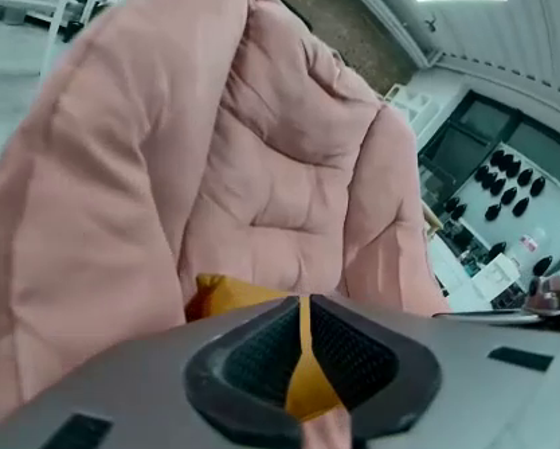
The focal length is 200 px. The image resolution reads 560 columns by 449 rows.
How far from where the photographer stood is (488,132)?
179.2cm

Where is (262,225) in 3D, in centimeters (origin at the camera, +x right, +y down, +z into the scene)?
(-3.1, 0.2, 36.4)

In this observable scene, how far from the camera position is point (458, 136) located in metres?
2.159

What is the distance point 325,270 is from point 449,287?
240.6 cm

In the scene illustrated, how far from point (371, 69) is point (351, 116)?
3479 millimetres

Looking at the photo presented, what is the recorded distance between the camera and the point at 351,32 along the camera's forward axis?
212.4cm

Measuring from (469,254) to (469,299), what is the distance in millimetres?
589

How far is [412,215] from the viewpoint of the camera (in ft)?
1.356

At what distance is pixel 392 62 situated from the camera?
8.036ft

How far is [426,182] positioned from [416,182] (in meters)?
2.892

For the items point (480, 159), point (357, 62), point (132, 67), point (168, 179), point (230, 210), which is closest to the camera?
point (132, 67)

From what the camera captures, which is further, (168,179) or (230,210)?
(230,210)

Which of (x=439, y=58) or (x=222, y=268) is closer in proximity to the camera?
(x=222, y=268)

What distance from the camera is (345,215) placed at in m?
0.455

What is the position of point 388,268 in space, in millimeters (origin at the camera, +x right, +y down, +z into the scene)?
(230, 100, 400)

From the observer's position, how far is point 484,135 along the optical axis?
184.6 centimetres

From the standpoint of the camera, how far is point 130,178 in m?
0.118

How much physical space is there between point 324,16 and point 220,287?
3.530m

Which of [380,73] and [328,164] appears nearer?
[328,164]

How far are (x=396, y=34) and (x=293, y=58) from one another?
140.25 inches

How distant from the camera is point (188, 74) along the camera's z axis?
138mm

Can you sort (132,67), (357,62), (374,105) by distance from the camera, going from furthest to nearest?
(357,62), (374,105), (132,67)

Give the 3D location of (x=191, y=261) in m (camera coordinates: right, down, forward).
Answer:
(-0.113, 0.049, 0.254)
